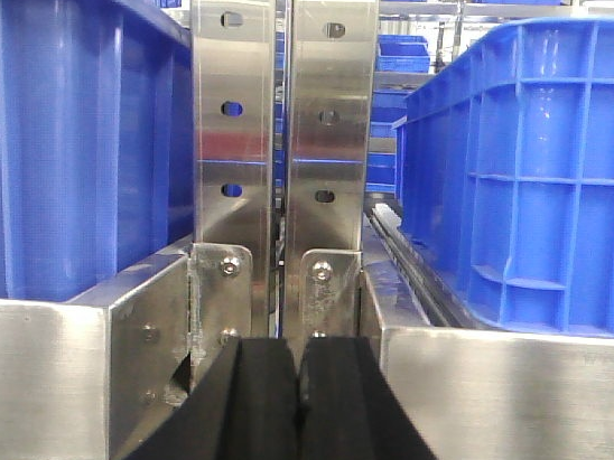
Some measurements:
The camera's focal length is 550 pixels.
1. Which of point [604, 281] and point [437, 139] is at the greater distance from the camera?
[1] point [604, 281] [2] point [437, 139]
2
2. Distance from point [604, 281] to point [161, 438]?
[1] 7.6 centimetres [2] 3.9 centimetres [3] 28.6 centimetres [4] 14.7 centimetres
3
3. depth from camera for point [475, 444]
[1] 7.3 centimetres [2] 16.6 centimetres [3] 11.0 centimetres [4] 24.9 centimetres
4
4. Between point [437, 139] and point [578, 35], what's the distance?
[1] 20.4 centimetres [2] 38.4 centimetres [3] 10.8 centimetres
1
5. Which lies at a shorter distance from the camera: point [578, 35] or point [405, 234]?
[1] point [405, 234] [2] point [578, 35]
2
6. From the camera, how far is point [261, 141]?
[1] 7.1 centimetres [2] 3.2 centimetres [3] 33.9 centimetres [4] 15.5 centimetres
3
